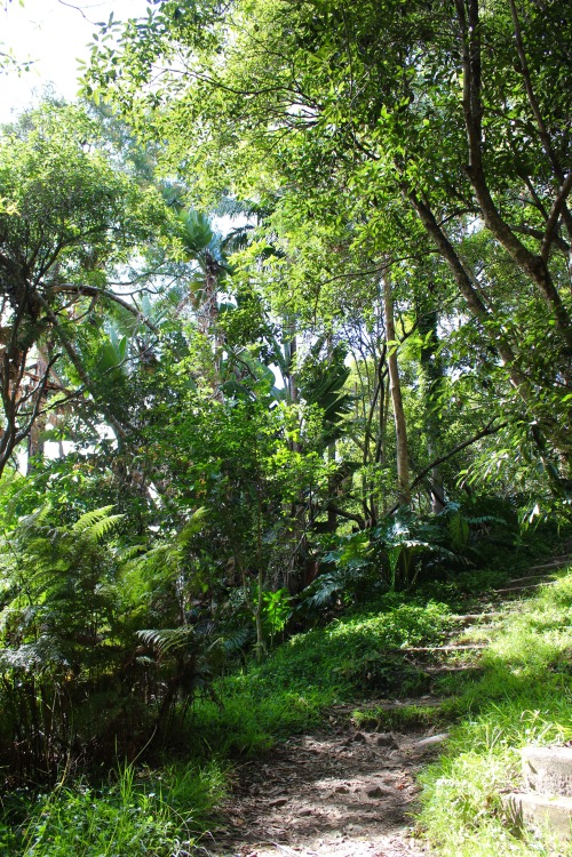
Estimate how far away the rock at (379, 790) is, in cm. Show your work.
Edges: (364, 791), (391, 791)
Real size ≈ 16.9 cm
Apparent size = 391 - 364 = 27 px
Focal length ≈ 640 px
Depth = focal length × real size / apparent size = 640 × 16.9 / 27 = 400.6 cm
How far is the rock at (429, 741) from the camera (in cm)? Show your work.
Edges: (413, 745), (448, 736)
Real size ≈ 26.3 cm
Apparent size = √((448 - 413)² + (745 - 736)²) = 36 px
Depth = focal length × real size / apparent size = 640 × 26.3 / 36 = 467.6 cm
